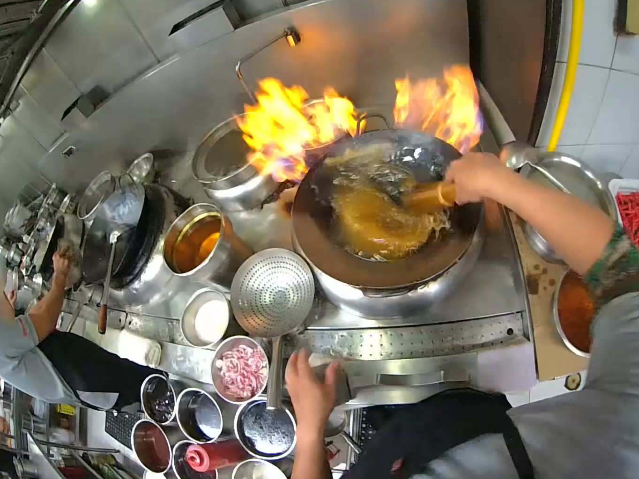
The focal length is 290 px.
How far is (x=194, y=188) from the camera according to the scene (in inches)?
48.45

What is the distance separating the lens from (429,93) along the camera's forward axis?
67.2 centimetres

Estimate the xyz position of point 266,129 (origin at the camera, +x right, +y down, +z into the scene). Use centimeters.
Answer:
(-15.1, -31.3, 77.4)

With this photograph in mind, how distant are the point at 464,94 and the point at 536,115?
0.217 m

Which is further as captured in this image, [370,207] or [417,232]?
[370,207]

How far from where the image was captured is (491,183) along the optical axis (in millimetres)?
353

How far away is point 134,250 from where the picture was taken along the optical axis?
0.918 meters

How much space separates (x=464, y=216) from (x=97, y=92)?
1692mm

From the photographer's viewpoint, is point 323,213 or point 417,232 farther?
point 323,213

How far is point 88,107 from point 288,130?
1251 millimetres

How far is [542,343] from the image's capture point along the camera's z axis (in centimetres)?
48.3

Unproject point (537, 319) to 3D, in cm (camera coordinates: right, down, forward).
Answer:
(50.5, 19.3, 51.0)

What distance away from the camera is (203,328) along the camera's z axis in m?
0.752

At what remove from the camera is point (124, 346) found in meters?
0.768

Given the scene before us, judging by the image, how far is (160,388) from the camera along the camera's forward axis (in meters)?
0.665

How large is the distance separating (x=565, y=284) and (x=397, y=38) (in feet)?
3.192

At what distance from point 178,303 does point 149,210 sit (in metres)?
0.371

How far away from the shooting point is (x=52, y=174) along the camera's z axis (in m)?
1.763

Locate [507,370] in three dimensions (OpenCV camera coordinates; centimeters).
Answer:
(39.9, 28.6, 47.2)

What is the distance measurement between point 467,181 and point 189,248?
782 mm
